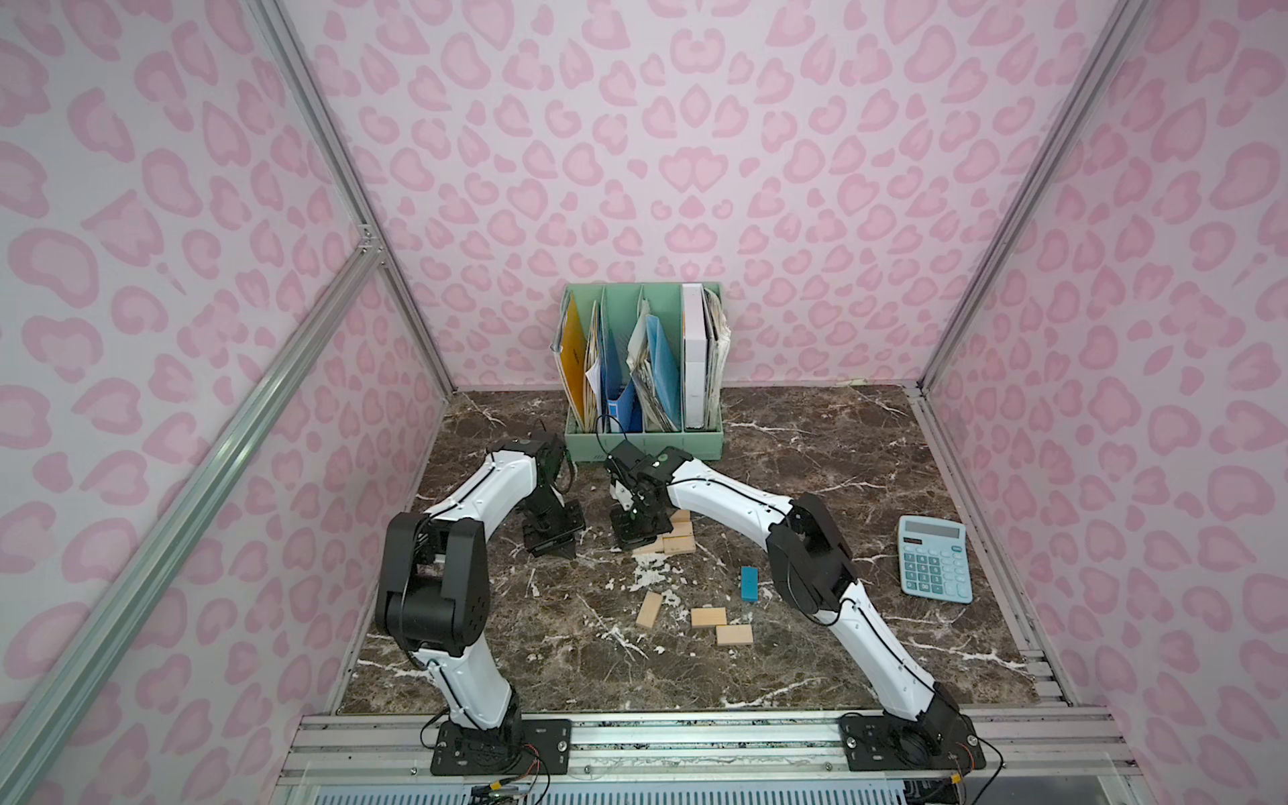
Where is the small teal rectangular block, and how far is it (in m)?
(750, 577), 0.916 m
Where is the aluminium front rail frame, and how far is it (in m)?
(349, 756), 0.752 m
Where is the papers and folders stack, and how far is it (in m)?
(627, 368), 0.957 m
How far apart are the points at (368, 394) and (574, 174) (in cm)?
56.9
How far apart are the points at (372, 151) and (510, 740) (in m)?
0.95
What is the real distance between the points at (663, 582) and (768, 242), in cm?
68.9
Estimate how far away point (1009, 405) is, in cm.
100.3
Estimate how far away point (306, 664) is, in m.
0.80
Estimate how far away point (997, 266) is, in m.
0.99
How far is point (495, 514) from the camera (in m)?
0.58
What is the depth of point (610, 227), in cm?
97.2
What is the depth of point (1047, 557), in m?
0.90
